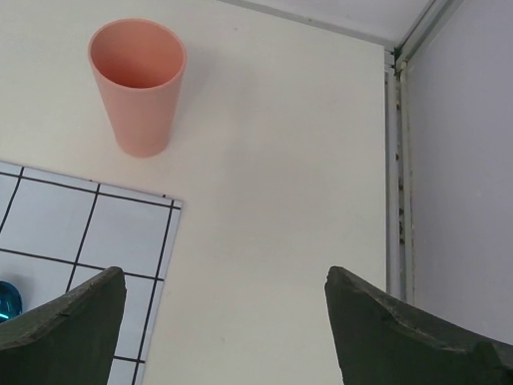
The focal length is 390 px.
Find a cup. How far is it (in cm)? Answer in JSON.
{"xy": [137, 55], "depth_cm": 39.5}
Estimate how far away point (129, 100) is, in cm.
34.6
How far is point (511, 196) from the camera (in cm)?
39.5
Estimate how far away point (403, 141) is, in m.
0.587
